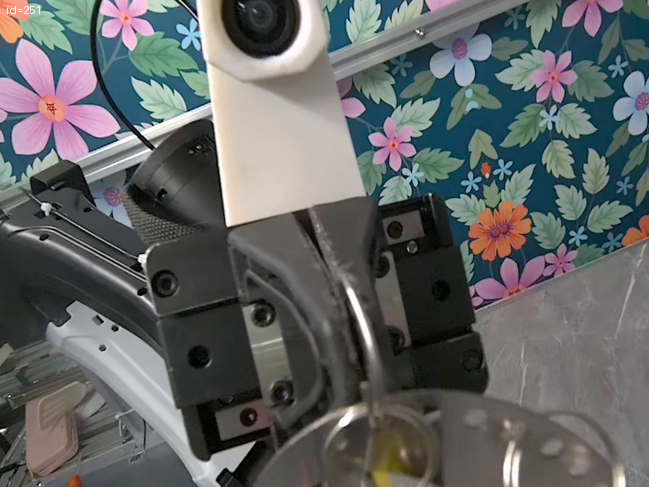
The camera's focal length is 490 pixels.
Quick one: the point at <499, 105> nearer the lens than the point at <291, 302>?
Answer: no
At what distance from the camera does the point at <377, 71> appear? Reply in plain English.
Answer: Looking through the camera, the point at <377, 71> is about 65.8 centimeters away.
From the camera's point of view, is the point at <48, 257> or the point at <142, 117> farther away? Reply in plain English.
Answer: Of the point at <142, 117> and the point at <48, 257>, the camera is farther from the point at <142, 117>.
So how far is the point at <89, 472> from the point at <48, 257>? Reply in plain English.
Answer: The actual distance between the point at <89, 472> and the point at <48, 257> is close to 54.3 centimeters.
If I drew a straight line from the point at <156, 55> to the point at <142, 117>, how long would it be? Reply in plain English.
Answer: The 3D distance between the point at <156, 55> and the point at <142, 117> comes to 7.4 centimeters.
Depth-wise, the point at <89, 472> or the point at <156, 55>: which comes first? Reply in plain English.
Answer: Looking at the point at <89, 472> and the point at <156, 55>, the camera sits closer to the point at <156, 55>.
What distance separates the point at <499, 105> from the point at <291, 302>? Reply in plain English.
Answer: Taking depth into account, the point at <499, 105> and the point at <291, 302> are 65.5 centimeters apart.
